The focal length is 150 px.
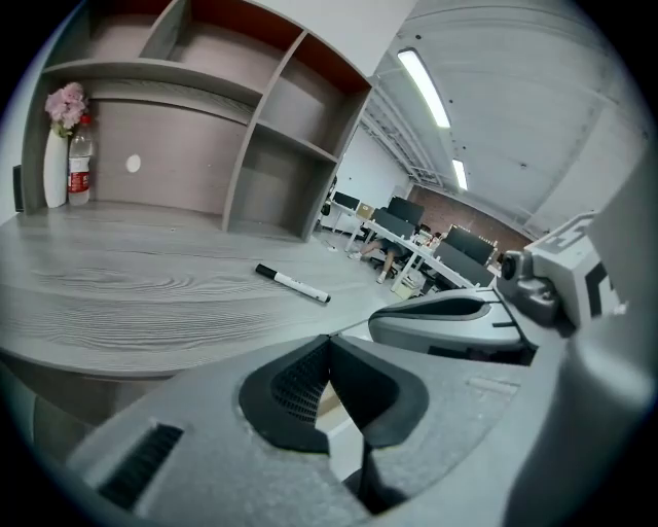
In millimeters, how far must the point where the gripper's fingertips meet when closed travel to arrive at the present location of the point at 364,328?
181

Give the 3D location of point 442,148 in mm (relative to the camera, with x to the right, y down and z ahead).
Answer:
(2489, -2494, 2531)

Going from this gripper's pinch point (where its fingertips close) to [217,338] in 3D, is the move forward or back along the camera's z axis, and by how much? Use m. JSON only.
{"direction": "forward", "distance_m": 0.031}

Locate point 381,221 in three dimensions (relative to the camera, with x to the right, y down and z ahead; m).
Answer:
(0.881, -0.672, 2.516)

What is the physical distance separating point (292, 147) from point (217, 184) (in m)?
0.25

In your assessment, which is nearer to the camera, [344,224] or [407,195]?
[344,224]

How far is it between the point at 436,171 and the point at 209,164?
5344mm

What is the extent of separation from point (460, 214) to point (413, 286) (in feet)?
12.71

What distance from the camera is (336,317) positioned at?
0.850 feet

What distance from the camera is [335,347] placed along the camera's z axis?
9.5 centimetres

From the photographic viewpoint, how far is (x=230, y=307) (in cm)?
18.4

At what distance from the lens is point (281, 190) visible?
48.5cm

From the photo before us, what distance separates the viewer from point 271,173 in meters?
0.44

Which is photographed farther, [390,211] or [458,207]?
[458,207]

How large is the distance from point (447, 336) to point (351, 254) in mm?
2792

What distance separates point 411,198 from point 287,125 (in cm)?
611.2

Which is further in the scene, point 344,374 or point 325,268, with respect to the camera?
point 325,268

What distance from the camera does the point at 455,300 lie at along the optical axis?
111 mm

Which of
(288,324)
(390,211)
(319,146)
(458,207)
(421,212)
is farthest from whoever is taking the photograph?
(458,207)

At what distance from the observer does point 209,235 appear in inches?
11.81

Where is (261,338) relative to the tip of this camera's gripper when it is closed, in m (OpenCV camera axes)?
(-0.091, 0.040, 0.059)

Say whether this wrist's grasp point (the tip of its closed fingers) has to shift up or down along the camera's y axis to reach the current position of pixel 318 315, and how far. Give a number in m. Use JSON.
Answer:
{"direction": "down", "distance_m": 0.036}

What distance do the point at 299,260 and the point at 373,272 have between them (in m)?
2.46

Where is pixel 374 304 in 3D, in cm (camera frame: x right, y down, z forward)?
(10.5, 10.0, 34.9)

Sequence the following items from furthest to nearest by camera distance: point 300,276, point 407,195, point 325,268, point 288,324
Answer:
point 407,195
point 325,268
point 300,276
point 288,324

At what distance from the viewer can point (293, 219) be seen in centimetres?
56.3

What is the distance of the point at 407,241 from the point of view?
7.123 ft
